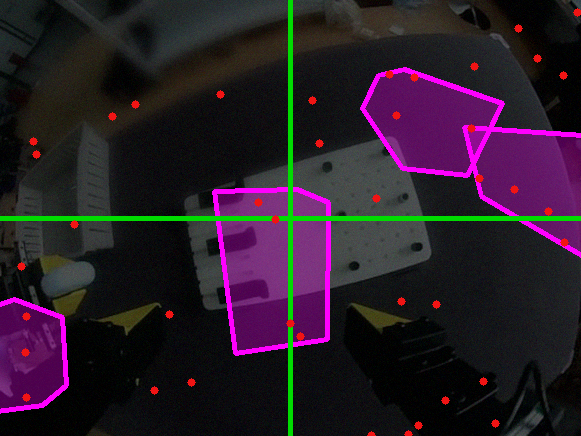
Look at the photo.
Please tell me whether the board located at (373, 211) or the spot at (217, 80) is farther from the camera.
The more distant is the spot at (217, 80).
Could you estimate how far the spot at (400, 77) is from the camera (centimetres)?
Approximately 31.1 cm.
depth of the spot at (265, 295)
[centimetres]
Approximately 26.3 cm.
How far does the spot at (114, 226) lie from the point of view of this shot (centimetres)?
The camera is 36.1 cm from the spot at (114, 226).
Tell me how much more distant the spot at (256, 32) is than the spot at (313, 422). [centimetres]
The gap is 96.3 cm.
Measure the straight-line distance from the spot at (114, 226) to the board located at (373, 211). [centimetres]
Straight line: 40.7 cm.
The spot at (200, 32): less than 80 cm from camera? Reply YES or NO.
NO
